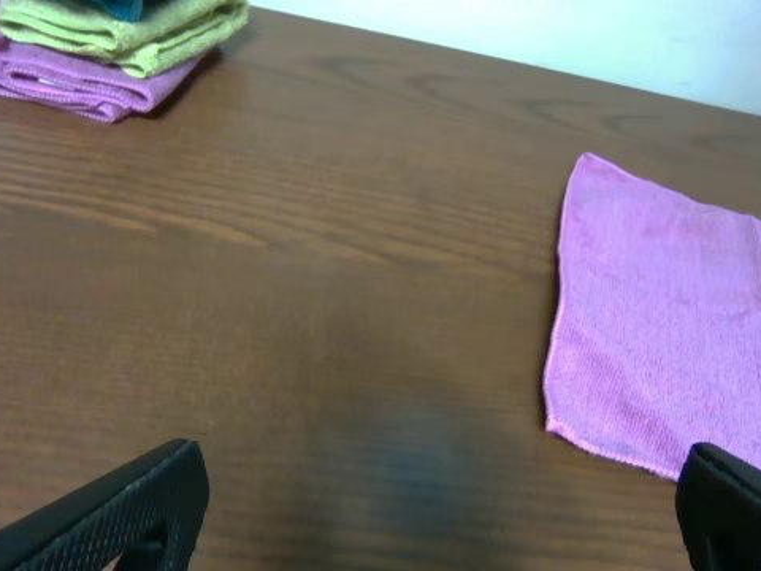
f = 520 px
### Do I correct left or right to get aligned with the lime-green cloth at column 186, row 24?
left

### If the end effector travels 55cm straight along where it's pointed, does it stop short of the lime-green cloth? Reply YES or NO.
NO

